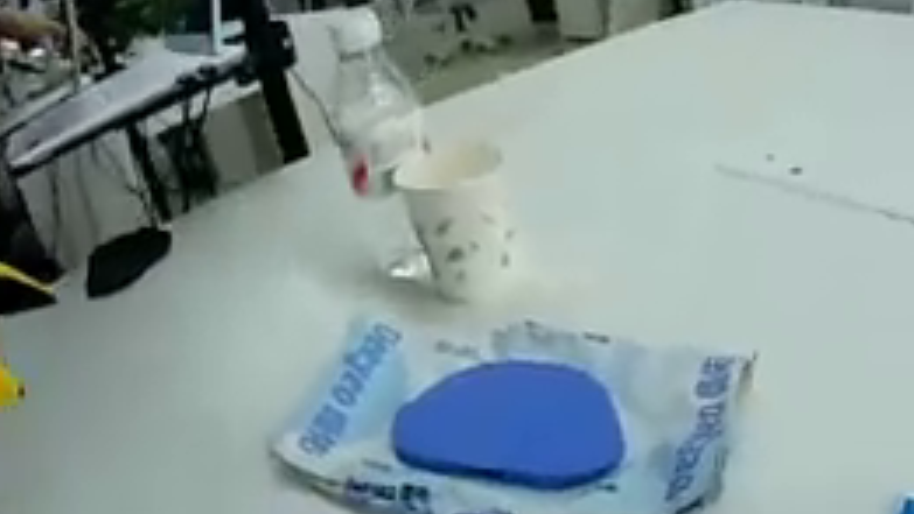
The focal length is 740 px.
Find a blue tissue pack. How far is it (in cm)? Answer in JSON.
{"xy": [674, 396], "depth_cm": 32.7}
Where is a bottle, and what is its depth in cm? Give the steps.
Location: (372, 99)
Endpoints: (342, 153), (422, 128)
Apparent size = sqrt((422 - 342)^2 + (153 - 128)^2) = 84 px
Actual size: about 5.4 cm
Distance = focal length * actual size / apparent size = 740 * 5.4 / 84 = 47.6 cm
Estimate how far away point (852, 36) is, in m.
0.870
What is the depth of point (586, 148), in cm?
66.1
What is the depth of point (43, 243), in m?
1.699
